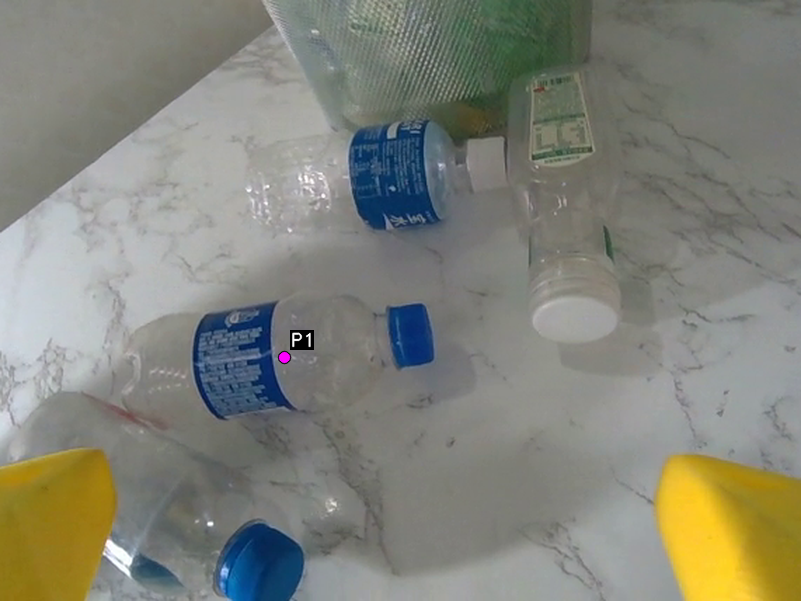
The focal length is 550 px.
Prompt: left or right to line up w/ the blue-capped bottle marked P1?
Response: left

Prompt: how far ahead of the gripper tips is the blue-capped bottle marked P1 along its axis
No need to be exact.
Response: 145 mm

